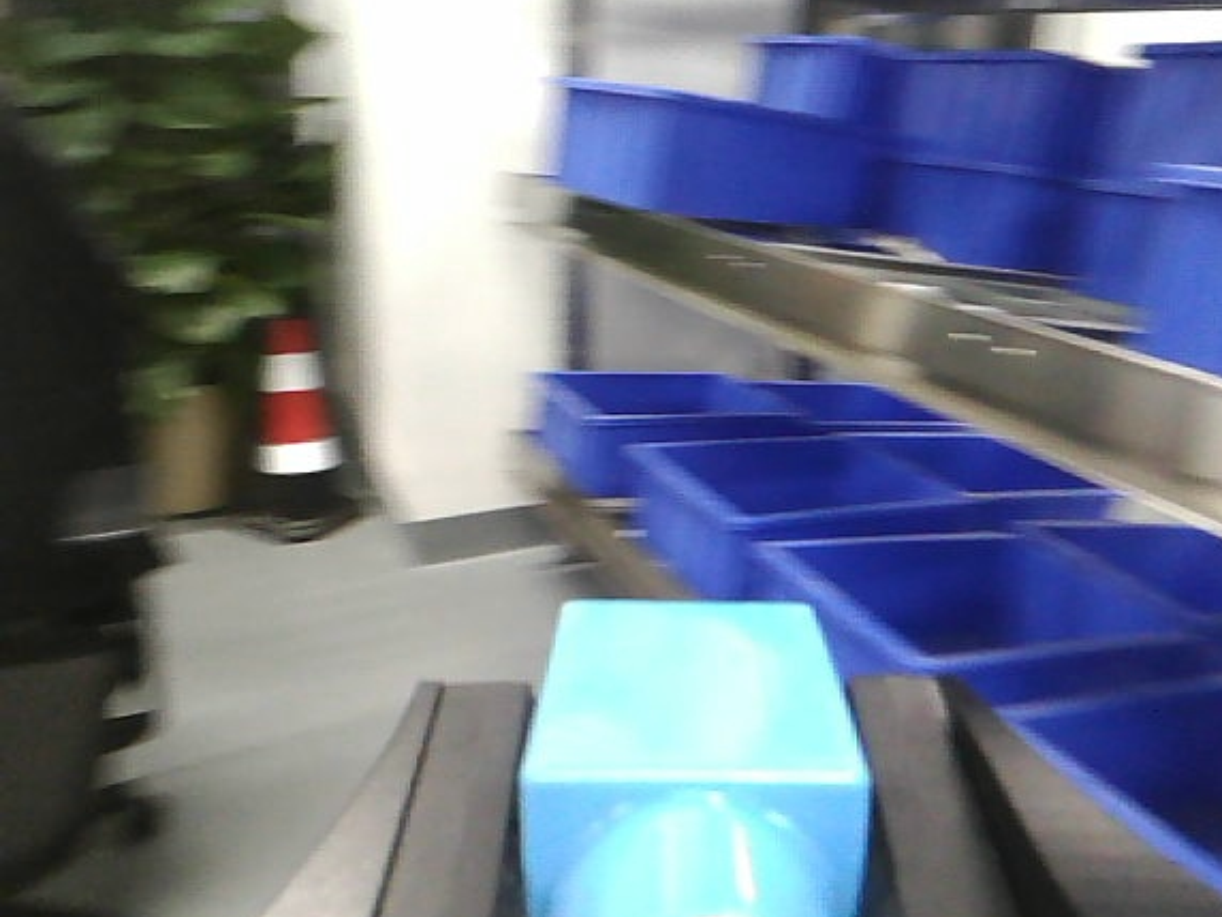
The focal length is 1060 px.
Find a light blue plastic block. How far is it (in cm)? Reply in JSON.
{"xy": [695, 776], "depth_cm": 9.1}
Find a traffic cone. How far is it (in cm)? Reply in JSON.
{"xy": [302, 503], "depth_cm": 262.2}
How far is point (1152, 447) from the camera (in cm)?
84.9
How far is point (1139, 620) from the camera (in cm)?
149.2
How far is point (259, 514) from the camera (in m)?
2.671
